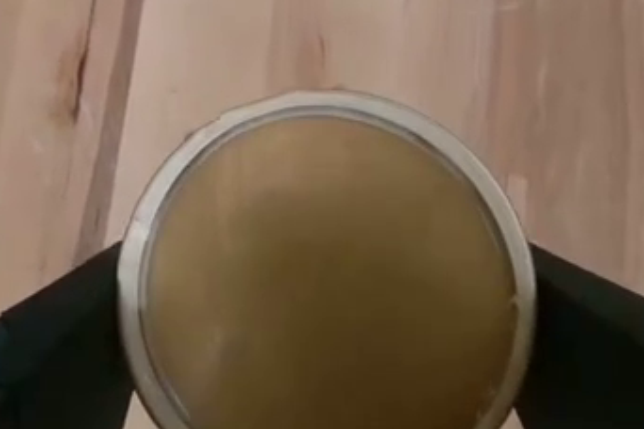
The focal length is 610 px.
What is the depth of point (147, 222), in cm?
9.1
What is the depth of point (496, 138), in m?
0.20
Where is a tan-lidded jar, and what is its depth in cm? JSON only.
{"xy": [328, 273], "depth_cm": 9.0}
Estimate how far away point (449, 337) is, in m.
0.09
